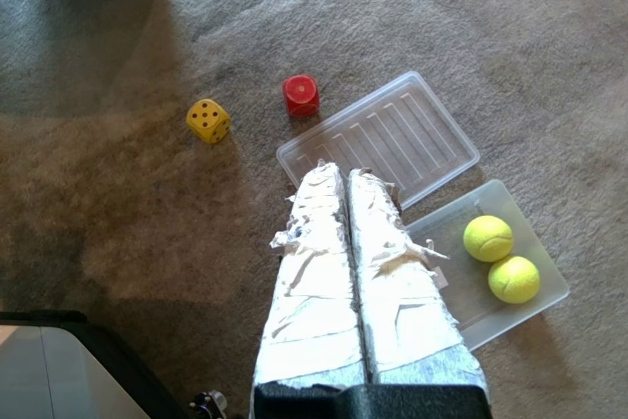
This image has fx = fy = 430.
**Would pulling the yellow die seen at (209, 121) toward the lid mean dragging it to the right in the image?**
yes

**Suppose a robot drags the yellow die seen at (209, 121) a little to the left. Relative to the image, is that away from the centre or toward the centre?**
away from the centre

